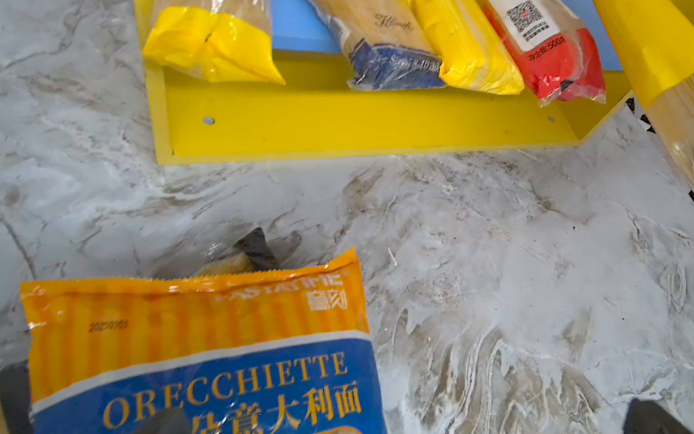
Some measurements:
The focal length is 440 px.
Operator: which of the spot at pixel column 408, row 350 and the spot at pixel column 470, row 246 does the camera see from farther away
Reply in plain English.
Robot: Farther: the spot at pixel column 470, row 246
Operator: Between the spot at pixel column 156, row 366 and the spot at pixel column 507, row 67, what's closest to the camera? Reply in plain English.
Robot: Closer: the spot at pixel column 156, row 366
Operator: The spot at pixel column 391, row 249 or the spot at pixel column 613, row 75: which one is nearer the camera? Reply in plain English.
Robot: The spot at pixel column 391, row 249.
Operator: Estimate how far the spot at pixel column 613, row 75 lies from the spot at pixel column 470, row 246 in the physical scene. Reply in plain English.
Robot: Estimated: 0.280 m.
